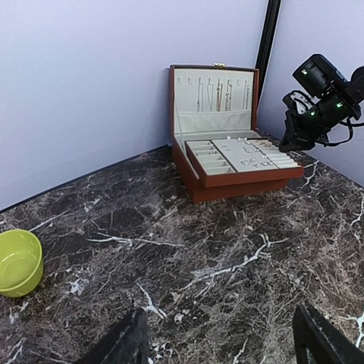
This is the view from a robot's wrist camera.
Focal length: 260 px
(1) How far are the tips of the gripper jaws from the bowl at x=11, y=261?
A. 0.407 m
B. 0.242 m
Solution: A.
